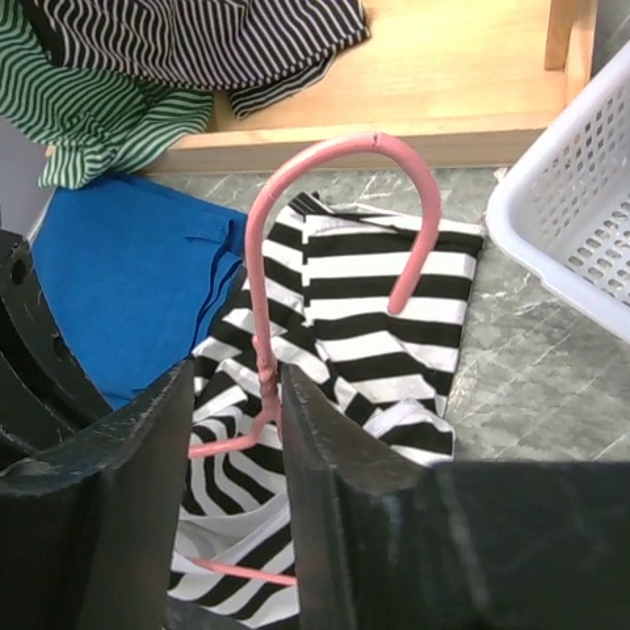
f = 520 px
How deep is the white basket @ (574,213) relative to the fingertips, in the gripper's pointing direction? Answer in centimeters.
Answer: 22.7 centimeters
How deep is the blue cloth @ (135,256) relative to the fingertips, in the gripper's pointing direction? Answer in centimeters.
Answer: 31.6 centimeters
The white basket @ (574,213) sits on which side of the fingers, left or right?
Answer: right
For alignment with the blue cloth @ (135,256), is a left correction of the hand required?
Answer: yep
